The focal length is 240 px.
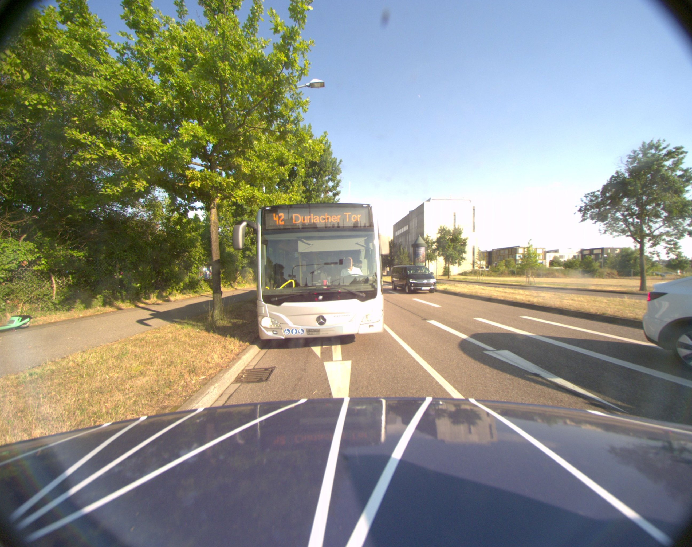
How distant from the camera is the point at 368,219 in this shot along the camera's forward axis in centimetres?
468

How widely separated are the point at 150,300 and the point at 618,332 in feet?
53.4

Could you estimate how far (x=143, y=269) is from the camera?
10576 millimetres

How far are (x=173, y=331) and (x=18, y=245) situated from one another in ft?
16.7

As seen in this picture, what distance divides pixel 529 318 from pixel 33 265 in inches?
582

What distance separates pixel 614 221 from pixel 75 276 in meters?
33.7

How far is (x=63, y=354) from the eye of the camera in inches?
183

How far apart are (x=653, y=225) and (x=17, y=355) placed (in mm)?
33719

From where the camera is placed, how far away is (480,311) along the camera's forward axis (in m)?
9.47

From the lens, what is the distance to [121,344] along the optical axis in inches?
210

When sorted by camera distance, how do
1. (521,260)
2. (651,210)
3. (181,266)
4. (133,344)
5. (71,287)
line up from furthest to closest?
(521,260) > (651,210) > (181,266) > (71,287) > (133,344)

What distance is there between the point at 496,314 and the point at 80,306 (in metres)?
14.2

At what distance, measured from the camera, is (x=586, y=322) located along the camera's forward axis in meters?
7.11

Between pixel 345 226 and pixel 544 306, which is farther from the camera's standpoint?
pixel 544 306

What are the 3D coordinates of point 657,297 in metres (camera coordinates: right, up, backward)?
(4.99, -0.34, -3.91)

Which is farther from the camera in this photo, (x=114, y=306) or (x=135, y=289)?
(x=135, y=289)

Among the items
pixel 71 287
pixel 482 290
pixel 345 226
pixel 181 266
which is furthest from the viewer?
pixel 482 290

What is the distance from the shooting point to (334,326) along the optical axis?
4.55m

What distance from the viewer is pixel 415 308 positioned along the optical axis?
10.4 metres

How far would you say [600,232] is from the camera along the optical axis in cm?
2200

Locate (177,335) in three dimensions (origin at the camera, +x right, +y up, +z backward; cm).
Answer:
(-421, -145, -602)

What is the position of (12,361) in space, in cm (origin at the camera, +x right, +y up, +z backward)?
(-589, -149, -427)

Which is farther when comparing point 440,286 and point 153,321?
point 440,286
